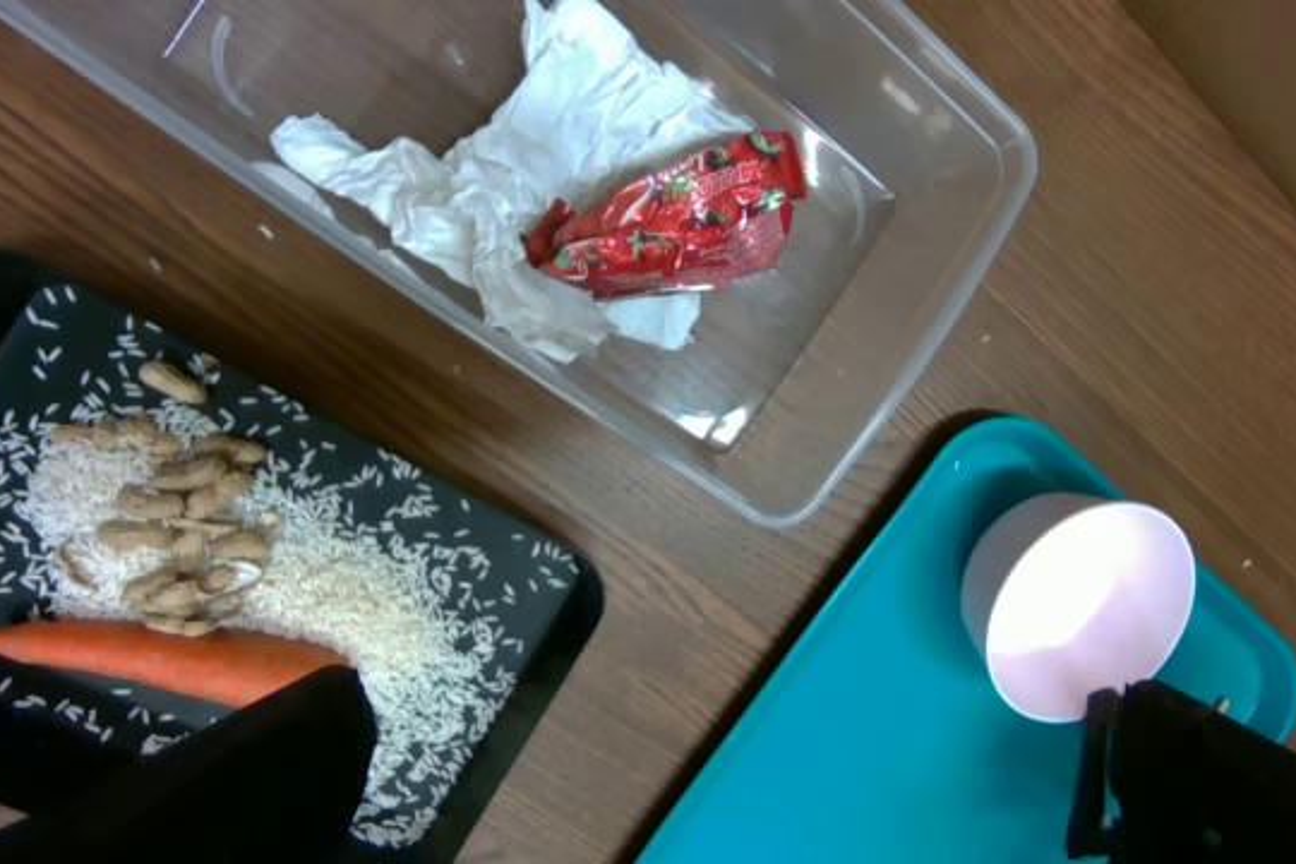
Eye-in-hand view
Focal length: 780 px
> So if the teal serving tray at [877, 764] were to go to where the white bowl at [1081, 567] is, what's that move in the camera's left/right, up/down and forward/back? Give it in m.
0.106 right, 0.109 up and 0.011 back
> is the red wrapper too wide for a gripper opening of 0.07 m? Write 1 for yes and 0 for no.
0
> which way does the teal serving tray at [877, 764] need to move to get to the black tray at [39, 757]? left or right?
left
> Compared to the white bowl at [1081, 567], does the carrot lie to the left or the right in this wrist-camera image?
left
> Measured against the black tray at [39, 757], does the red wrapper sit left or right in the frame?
right
